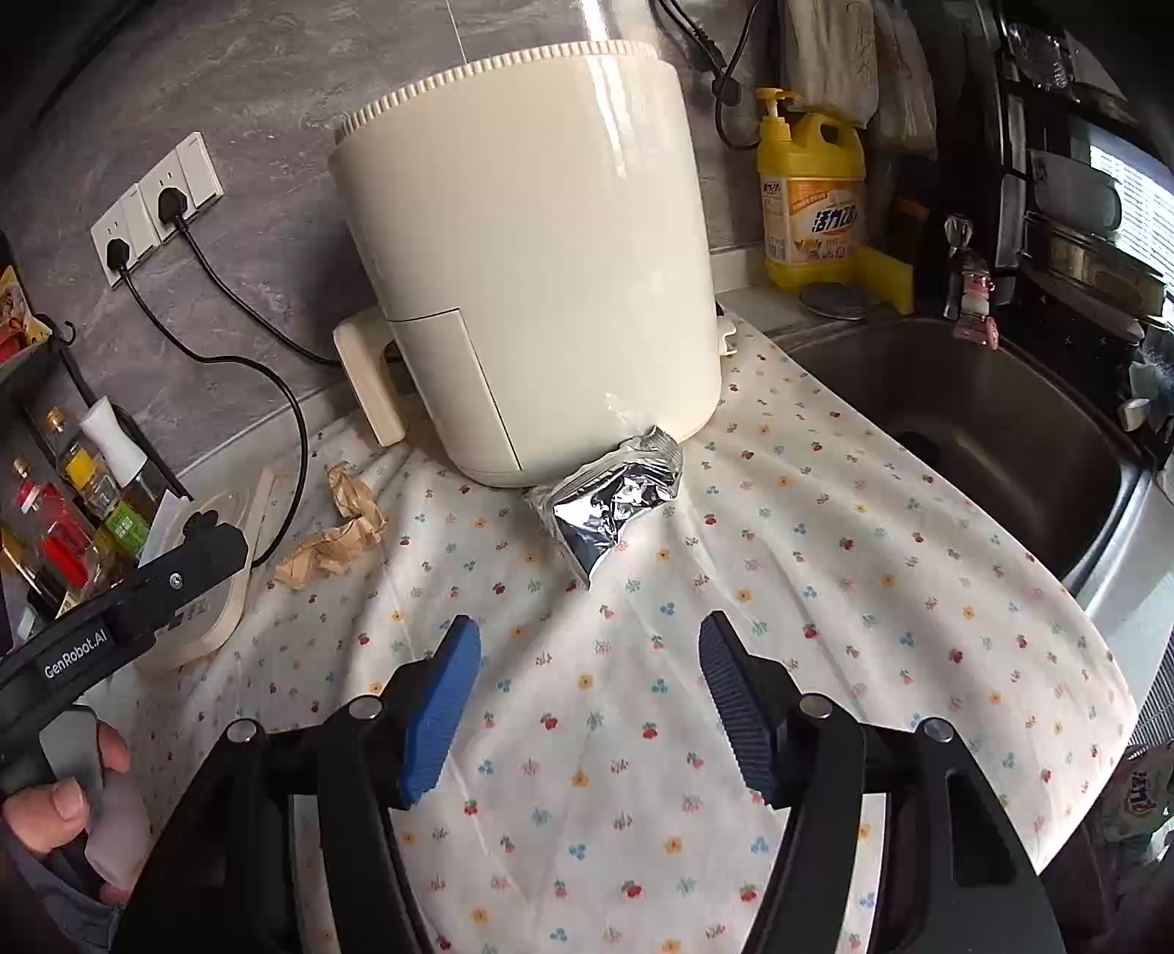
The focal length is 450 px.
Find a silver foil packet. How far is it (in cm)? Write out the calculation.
Position in the image: (611, 506)
Opposite edges: (554, 540), (682, 457)
Span in the image = √((682 − 554)² + (540 − 457)²) = 153 px
Physical span ≈ 8.1 cm
Depth = focal length × physical span ÷ span in the image = 450 × 8.1 ÷ 153 = 23.8 cm
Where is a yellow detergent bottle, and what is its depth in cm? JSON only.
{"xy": [809, 205], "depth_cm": 36.0}
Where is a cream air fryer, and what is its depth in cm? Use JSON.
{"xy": [527, 258], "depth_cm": 18.8}
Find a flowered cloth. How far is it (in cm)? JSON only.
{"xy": [806, 588], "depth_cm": 20.7}
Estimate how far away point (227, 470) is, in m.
0.416
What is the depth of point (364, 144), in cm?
13.9
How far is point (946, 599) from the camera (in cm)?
17.0
